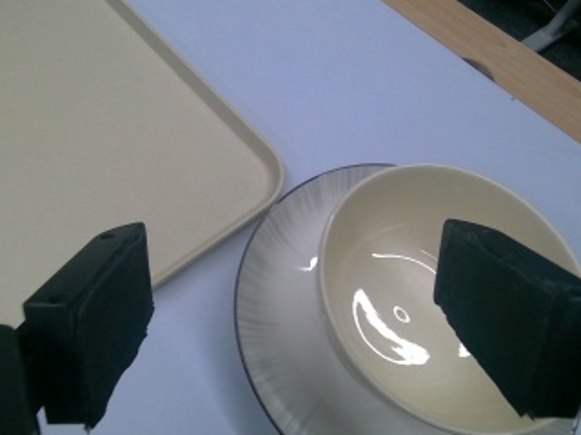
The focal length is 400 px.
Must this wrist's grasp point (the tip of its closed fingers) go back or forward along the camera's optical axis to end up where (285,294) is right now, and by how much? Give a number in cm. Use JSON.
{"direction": "forward", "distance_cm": 9.9}

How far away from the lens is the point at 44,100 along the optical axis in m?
0.276

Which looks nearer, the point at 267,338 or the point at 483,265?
the point at 483,265

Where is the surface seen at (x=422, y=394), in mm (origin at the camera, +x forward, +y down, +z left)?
(203, 89, -66)

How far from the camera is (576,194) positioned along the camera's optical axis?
301 millimetres

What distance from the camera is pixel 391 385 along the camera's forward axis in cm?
20.6

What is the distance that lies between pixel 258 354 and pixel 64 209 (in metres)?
0.153

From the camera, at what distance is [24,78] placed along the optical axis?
28.3 cm

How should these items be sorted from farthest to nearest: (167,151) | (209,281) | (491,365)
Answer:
(167,151), (209,281), (491,365)

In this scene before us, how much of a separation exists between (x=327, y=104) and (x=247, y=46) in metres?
0.089

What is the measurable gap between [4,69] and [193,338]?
254mm

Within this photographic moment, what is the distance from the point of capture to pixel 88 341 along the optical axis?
0.060 metres

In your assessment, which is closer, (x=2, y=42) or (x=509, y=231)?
(x=509, y=231)

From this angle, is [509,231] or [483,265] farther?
[509,231]

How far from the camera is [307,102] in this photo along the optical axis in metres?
0.311

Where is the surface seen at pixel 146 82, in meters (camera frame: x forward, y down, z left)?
(0.295, -0.104, 0.111)

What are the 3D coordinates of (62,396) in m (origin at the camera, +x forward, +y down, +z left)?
(0.059, 0.028, 0.036)

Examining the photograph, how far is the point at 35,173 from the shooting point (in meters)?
0.248

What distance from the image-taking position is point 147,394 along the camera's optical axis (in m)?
0.200

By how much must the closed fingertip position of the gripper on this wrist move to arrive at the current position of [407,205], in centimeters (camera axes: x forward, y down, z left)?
(9.9, -1.3, -6.1)

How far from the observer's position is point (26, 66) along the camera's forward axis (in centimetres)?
28.8

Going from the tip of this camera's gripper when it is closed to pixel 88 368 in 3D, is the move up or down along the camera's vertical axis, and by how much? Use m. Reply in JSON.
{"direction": "down", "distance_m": 0.017}

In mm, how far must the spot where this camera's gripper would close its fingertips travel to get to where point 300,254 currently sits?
112

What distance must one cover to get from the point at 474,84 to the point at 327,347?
0.864ft

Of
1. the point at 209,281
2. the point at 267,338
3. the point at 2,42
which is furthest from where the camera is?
the point at 2,42

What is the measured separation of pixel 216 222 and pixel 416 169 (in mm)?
122

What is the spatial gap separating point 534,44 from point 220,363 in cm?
155.0
